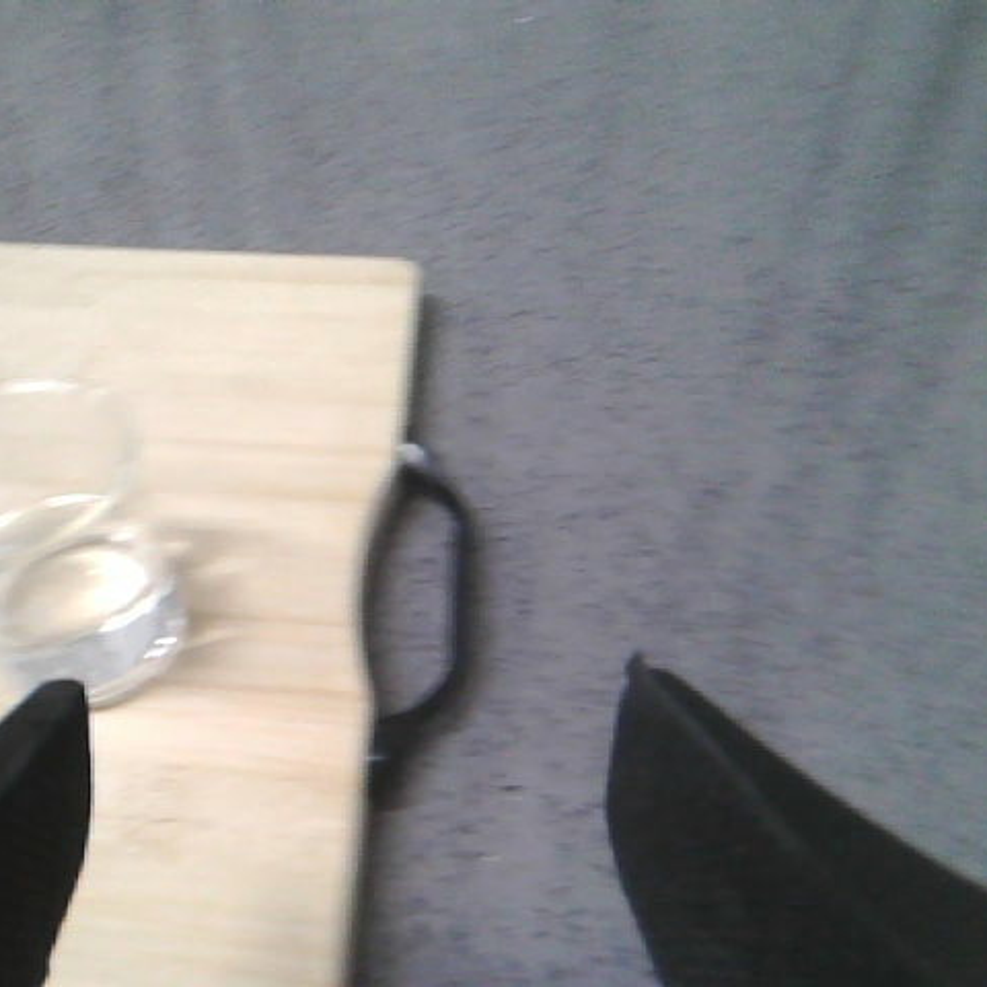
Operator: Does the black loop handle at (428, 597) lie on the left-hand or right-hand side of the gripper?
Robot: Right
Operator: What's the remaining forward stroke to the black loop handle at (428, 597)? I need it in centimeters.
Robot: 13.9cm
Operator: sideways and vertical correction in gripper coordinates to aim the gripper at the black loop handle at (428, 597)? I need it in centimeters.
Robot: Right: 1.8cm and down: 5.4cm
